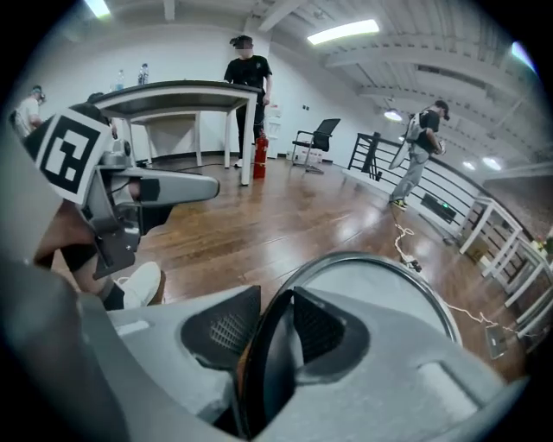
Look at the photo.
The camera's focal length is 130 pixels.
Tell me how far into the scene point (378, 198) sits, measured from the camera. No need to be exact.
1.54 meters.
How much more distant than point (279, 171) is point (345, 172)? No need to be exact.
1.07 meters.
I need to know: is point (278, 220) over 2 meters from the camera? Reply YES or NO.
NO.
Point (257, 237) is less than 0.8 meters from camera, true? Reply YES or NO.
YES.
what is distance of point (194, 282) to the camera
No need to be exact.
0.35 meters.
